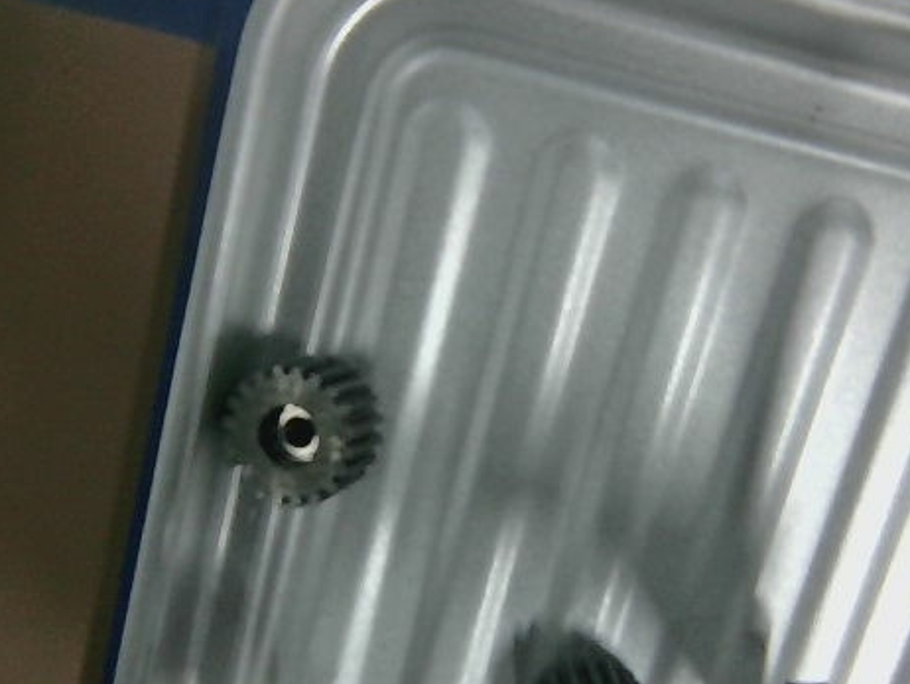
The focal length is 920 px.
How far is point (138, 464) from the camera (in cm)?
14.8
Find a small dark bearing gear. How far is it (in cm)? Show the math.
Location: (300, 422)
Opposite edges: (237, 462), (372, 394)
Size in pixels = √((372 - 237)² + (462 - 394)²) = 151 px
Real size ≈ 2.2 cm
Depth = focal length · real size / size in pixels = 920 · 2.2 / 151 = 13.4 cm
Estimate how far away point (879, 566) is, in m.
0.150
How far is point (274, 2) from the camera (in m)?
0.121
